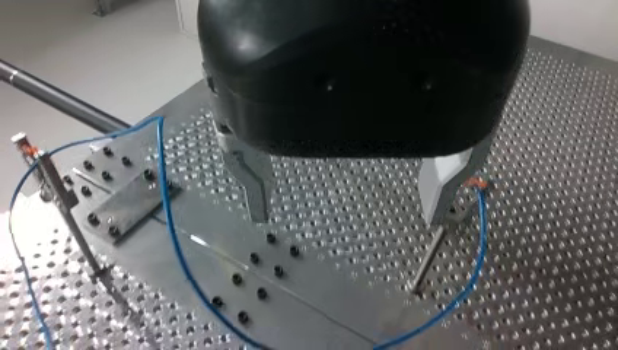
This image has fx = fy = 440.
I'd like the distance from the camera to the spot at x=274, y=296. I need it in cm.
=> 44 centimetres
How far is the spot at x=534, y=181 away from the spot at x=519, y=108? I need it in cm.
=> 16 centimetres
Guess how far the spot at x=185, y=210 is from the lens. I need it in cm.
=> 50 centimetres
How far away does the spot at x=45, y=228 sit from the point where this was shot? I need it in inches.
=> 18 inches
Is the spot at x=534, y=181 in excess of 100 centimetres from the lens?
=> No
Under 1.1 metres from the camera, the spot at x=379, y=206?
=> Yes
